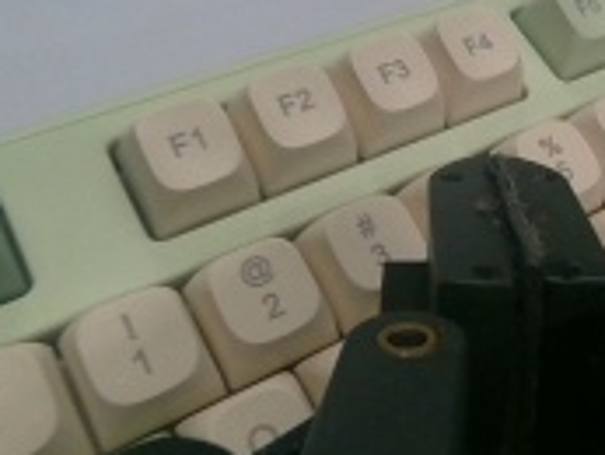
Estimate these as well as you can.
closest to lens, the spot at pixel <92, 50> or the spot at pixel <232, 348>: The spot at pixel <232, 348>.
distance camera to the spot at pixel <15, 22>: 7 inches.
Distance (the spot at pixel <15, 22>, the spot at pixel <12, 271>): 4 inches.
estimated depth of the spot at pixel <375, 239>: 5 inches.
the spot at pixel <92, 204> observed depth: 5 inches.
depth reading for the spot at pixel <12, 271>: 5 inches.
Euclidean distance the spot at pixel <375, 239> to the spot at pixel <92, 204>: 2 inches.
